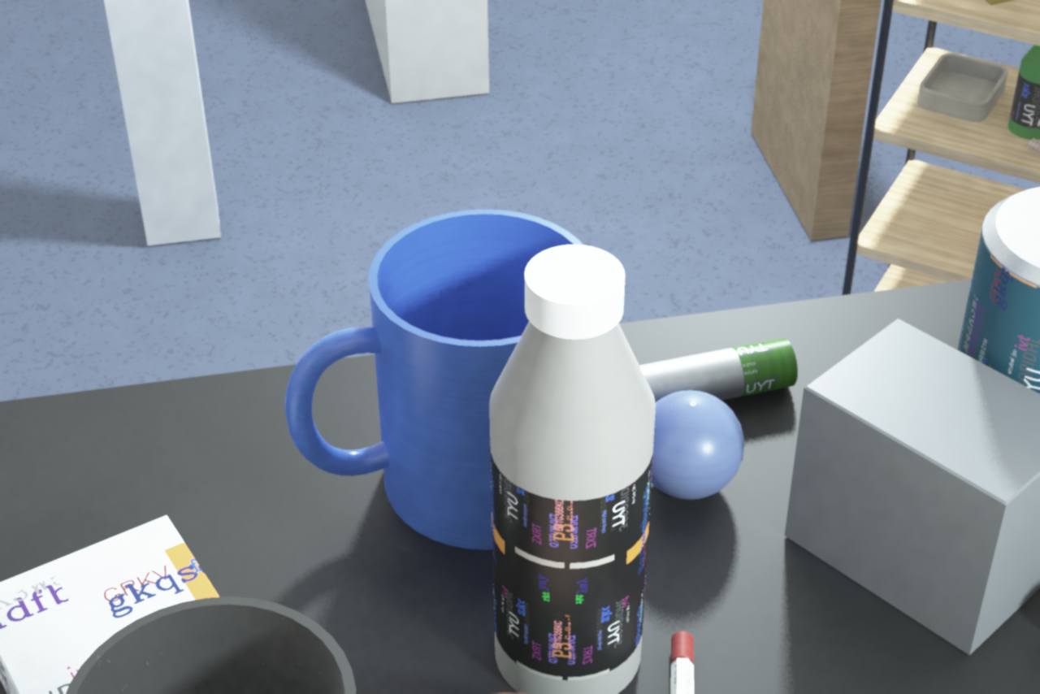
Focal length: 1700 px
viewer distance to the battery at (726,371) (cm): 71.3
viewer distance to the surface at (753,212) (cm): 243.5
viewer distance to the box at (922,482) (cm): 59.3
viewer distance to the bottle at (570,483) (cm): 53.1
viewer distance to the mug at (431,372) (cm): 60.8
viewer distance to the surface at (704,292) (cm): 229.2
the surface at (674,184) observed depth (cm): 249.3
farther item, the surface at (912,529) vs the surface at (135,43): surface at (135,43)
